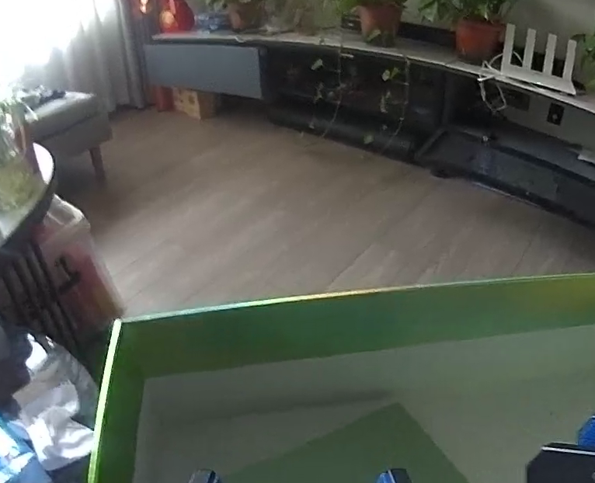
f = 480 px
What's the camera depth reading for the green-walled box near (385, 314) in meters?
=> 0.19 m
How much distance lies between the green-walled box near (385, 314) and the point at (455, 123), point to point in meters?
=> 1.42 m
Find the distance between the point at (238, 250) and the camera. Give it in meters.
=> 1.28 m
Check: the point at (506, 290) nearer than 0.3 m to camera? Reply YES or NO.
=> YES
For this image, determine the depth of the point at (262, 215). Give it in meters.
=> 1.42 m
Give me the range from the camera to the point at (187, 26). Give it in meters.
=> 2.03 m
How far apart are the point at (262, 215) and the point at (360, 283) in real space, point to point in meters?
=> 0.41 m
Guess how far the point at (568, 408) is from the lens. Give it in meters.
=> 0.20 m
